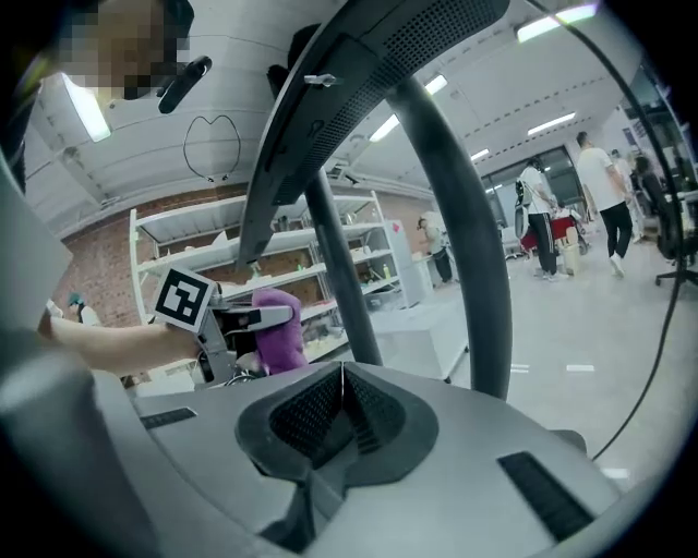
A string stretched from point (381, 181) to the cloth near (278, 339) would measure 3.76 metres.
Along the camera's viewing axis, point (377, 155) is 2.81 metres out.
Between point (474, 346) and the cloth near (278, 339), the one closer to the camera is point (474, 346).
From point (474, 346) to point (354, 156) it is 3.28 metres.
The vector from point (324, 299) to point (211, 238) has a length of 1.72 metres.
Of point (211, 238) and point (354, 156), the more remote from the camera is point (354, 156).
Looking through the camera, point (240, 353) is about 0.22 metres away.
